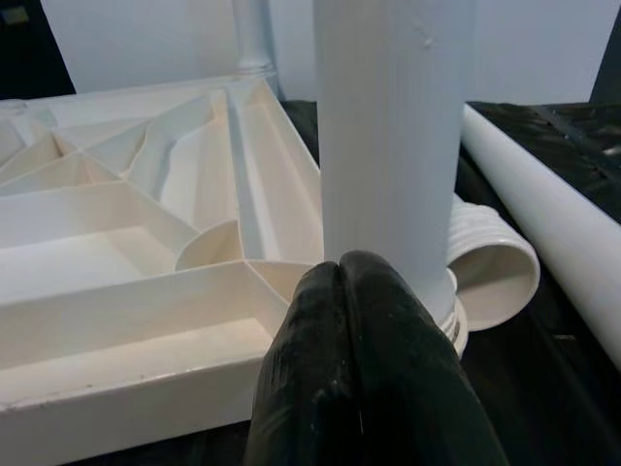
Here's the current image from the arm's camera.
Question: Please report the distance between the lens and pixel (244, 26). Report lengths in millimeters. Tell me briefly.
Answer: Around 537 millimeters.

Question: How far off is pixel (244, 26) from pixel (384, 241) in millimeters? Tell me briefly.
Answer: I'd say 518 millimeters.

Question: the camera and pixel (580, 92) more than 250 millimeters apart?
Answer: yep

